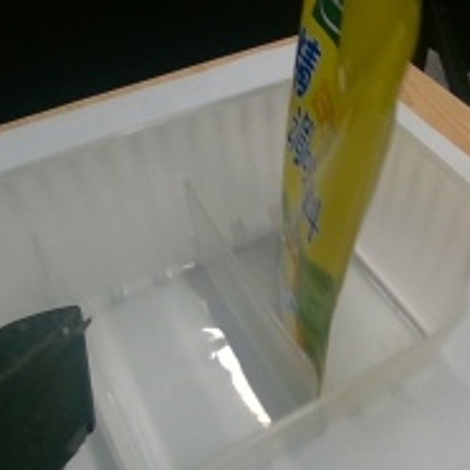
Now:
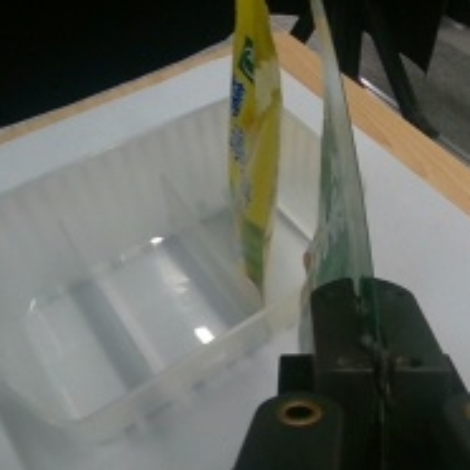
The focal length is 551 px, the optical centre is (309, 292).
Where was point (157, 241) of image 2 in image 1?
[174, 272]
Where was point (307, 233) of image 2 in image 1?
[380, 275]
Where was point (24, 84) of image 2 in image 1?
[66, 84]
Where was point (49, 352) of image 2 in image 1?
hidden
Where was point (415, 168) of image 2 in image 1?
out of view
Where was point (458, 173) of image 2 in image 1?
out of view
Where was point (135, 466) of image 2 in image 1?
out of view
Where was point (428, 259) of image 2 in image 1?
out of view
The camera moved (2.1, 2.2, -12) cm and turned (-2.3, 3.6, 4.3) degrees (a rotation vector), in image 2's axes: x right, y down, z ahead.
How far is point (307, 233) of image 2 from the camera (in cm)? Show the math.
In image 1: (380, 275)
Lens distortion: small
Corrected for the turn = (380, 275) rotated by (2.3, -3.6, -4.3) degrees = (343, 249)
Disparity in x = 343 − 307 = 36 px
Pixels from centre = 343 − 309 = 34 px
Depth = (focal length × move right − pixels from centre × move ahead) ÷ disparity = (551 × 2.1 − 34 × (-12)) ÷ 36 = (1157.1 − (-408)) ÷ 36 = 1565.1 ÷ 36 = 43.5 cm
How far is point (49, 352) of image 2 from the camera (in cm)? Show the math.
In image 1: hidden, so can't triangulate
Estimated depth ≈ 37.4 cm
